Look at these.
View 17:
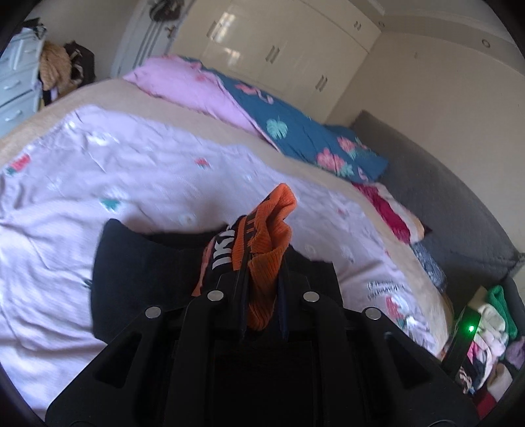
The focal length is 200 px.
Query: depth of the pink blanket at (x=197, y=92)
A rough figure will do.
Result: 91 cm
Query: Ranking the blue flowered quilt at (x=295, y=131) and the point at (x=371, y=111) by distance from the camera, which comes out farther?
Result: the point at (x=371, y=111)
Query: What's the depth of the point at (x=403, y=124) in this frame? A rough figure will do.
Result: 165 cm
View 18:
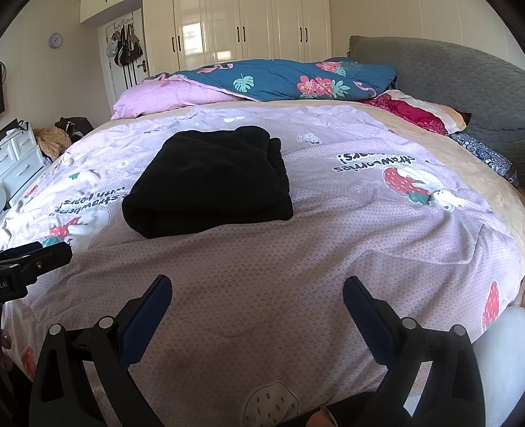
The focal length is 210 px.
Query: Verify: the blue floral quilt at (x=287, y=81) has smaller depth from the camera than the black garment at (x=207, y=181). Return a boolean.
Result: false
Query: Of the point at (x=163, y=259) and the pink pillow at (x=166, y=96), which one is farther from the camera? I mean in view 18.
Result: the pink pillow at (x=166, y=96)
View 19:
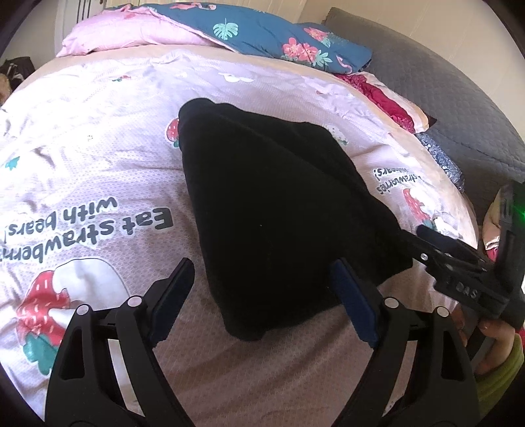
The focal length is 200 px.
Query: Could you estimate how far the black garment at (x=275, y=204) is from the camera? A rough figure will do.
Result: 16 cm
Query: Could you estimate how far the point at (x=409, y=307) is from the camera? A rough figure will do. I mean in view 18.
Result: 13 cm
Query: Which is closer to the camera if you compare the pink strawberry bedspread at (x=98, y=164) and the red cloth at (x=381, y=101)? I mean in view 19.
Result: the pink strawberry bedspread
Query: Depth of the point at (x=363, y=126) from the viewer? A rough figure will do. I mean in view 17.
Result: 186 cm
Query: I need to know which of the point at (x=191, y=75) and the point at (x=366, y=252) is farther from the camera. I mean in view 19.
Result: the point at (x=191, y=75)
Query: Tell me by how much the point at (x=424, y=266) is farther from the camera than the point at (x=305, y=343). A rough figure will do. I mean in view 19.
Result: 8 cm
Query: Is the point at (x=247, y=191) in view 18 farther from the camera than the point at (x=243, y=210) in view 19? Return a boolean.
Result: true
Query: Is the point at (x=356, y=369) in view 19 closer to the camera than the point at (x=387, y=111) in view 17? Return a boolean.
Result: true
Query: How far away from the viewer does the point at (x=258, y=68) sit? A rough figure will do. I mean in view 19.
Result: 48 cm
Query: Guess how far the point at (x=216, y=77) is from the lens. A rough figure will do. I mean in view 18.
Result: 100 cm
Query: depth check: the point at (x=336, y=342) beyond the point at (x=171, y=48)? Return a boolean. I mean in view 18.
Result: false
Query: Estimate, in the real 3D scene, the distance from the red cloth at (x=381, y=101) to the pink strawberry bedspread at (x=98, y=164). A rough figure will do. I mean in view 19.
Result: 118 cm
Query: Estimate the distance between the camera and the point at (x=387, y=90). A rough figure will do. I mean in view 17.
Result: 183 cm
